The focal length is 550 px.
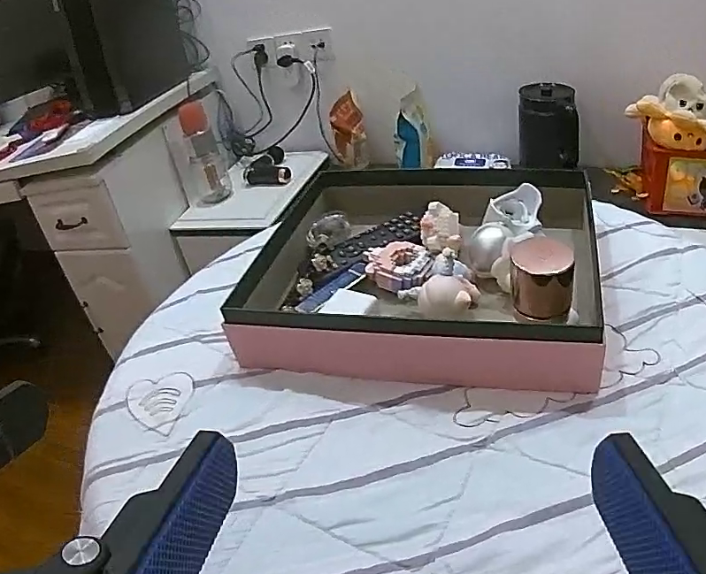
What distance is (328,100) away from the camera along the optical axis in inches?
55.19

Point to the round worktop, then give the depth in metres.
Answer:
[379, 534], 0.295 metres

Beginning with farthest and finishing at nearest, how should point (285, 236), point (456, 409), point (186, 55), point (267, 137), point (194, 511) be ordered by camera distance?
1. point (267, 137)
2. point (186, 55)
3. point (285, 236)
4. point (456, 409)
5. point (194, 511)

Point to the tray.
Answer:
[414, 353]

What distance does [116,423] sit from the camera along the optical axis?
1.339 ft

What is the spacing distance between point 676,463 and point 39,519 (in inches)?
57.70

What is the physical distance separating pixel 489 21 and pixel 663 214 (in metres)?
0.598

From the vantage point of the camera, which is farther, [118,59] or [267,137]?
[267,137]

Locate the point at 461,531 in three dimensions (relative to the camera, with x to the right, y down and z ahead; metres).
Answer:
(0.059, 0.139, 0.285)

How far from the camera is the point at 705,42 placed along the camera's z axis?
0.984m

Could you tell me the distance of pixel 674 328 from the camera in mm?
372

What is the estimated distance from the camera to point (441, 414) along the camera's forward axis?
14.27 inches

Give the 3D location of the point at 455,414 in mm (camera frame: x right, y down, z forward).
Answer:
(68, 86, 358)

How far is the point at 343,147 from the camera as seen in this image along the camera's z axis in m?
1.351

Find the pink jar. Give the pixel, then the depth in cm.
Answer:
[542,282], 34.9 cm

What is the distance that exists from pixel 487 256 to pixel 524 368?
0.118 meters

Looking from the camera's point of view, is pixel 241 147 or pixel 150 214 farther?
pixel 241 147

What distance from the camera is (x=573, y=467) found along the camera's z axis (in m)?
0.302

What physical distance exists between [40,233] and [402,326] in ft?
7.840

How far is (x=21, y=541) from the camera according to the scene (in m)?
1.128
